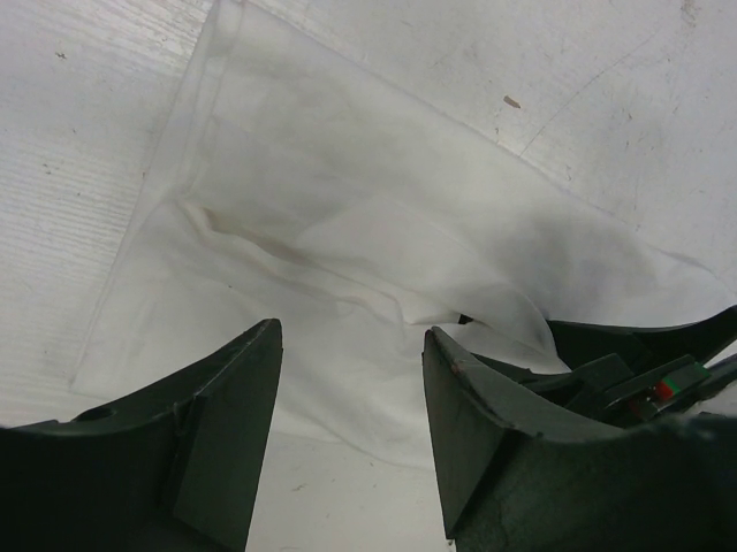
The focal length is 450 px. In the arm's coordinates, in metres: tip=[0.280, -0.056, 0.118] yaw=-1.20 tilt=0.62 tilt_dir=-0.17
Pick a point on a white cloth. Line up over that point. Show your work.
White cloth: pixel (313, 200)
Going straight down, the gripper lands at: (290, 246)
Offset right in the image ≈ 0.014 m
Offset up in the image ≈ 0.024 m
Image right, in the arm's axes = (cos(yaw), sin(yaw)) = (cos(-1.20), sin(-1.20)) = (0.362, -0.932)
Image up, in the arm's axes = (-sin(yaw), cos(yaw)) = (0.932, 0.362)
Move = offset right * image right + offset up * image up = 0.014 * (0.362, -0.932) + 0.024 * (0.932, 0.362) = (0.027, -0.004) m
New position = tip + move = (0.280, -0.056) + (0.027, -0.004) = (0.307, -0.060) m
Length of the move = sqrt(0.027^2 + (-0.004)^2) = 0.027 m
Lined up already (within 0.02 m)? 0.027 >= 0.02, so no
